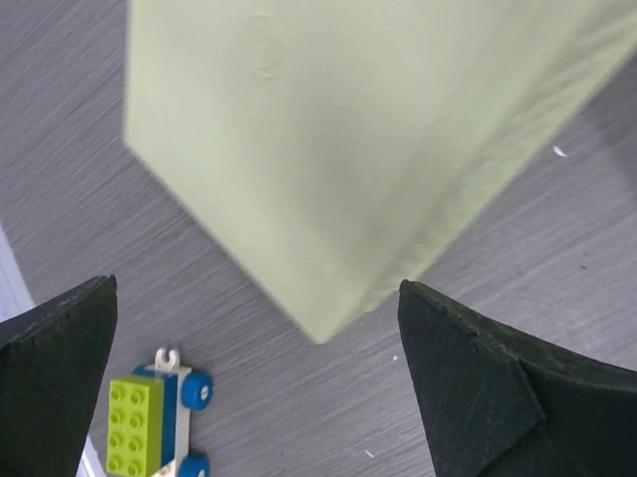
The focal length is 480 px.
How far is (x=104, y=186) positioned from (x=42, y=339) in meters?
0.340

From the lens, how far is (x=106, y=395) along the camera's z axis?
0.393m

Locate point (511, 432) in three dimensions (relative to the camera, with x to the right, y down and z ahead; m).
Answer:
(0.033, 0.033, 0.087)

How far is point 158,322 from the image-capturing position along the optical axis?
0.383m

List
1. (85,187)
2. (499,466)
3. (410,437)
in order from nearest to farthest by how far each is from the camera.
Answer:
(499,466) → (410,437) → (85,187)

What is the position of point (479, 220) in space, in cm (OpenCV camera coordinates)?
(10.3, -1.2, 32.3)

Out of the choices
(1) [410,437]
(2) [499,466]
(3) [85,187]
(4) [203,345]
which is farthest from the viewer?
(3) [85,187]

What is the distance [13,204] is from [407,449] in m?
0.404

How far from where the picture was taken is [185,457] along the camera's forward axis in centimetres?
35.8

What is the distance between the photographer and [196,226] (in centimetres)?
37.6

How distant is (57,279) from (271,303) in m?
0.210

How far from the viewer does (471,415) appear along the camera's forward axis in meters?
0.102

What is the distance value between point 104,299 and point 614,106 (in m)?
0.311

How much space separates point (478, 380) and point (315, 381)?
0.261 m

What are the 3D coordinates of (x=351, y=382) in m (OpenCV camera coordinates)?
(0.022, 0.101, 0.341)

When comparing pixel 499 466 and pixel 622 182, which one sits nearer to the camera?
pixel 499 466

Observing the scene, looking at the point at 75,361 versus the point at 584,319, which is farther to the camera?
the point at 584,319

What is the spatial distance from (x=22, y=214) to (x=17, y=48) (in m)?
0.165

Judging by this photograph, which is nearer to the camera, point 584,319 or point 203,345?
point 584,319

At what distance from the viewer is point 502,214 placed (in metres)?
0.319

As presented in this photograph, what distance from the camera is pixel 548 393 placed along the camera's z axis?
2.99 inches

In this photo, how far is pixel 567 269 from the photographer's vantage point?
0.309 metres

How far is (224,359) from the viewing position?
1.202 feet
